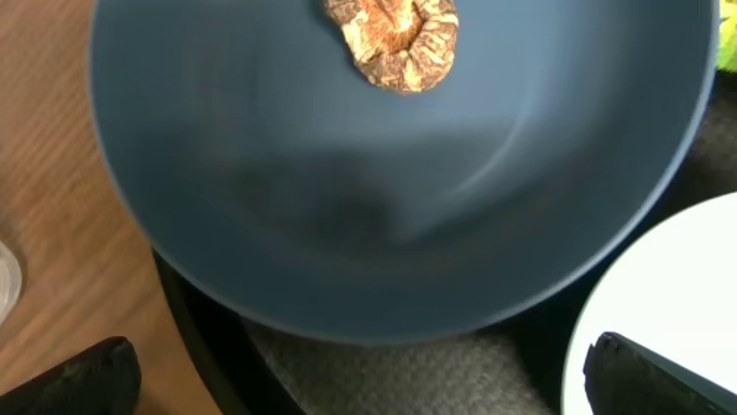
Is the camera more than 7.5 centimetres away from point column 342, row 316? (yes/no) Yes.
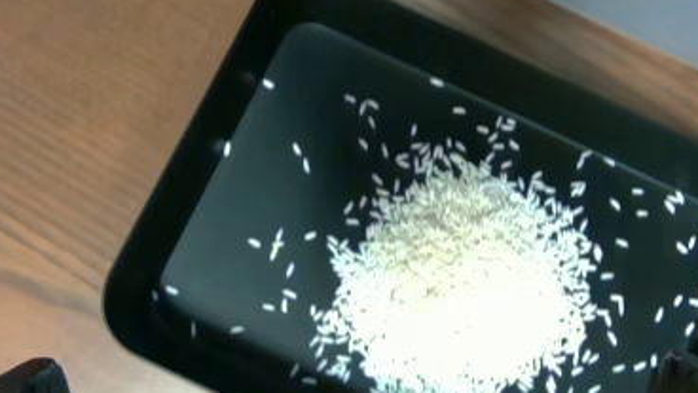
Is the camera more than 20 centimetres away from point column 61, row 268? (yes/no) Yes.
